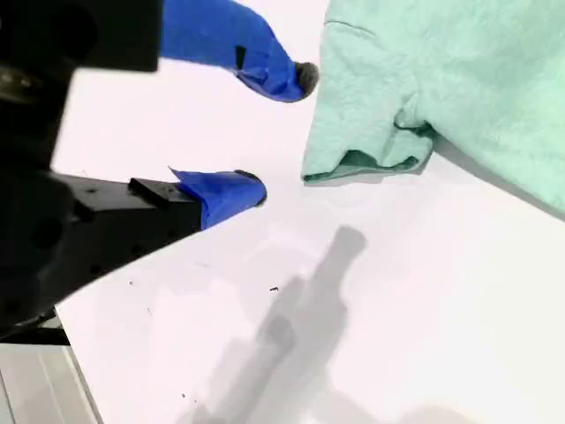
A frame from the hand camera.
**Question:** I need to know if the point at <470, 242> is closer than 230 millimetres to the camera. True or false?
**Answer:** True.

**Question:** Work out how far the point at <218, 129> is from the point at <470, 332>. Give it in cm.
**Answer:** Looks like 19.0 centimetres.

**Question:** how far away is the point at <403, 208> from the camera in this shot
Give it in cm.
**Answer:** It's roughly 15.6 centimetres from the lens.

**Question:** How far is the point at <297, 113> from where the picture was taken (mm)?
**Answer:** I'd say 206 millimetres.

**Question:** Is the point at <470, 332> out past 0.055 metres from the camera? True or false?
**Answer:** True.

